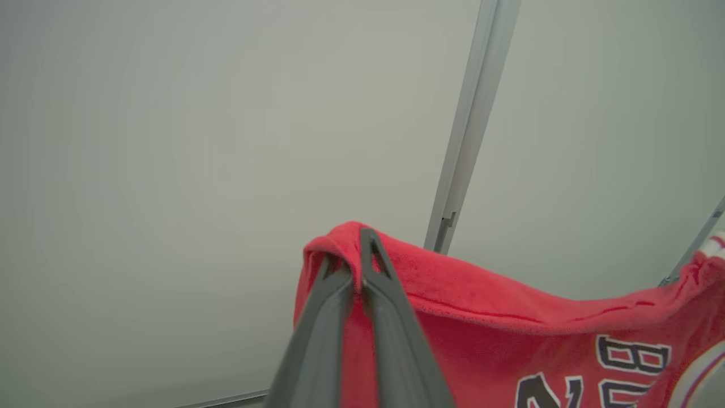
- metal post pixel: <469, 113>
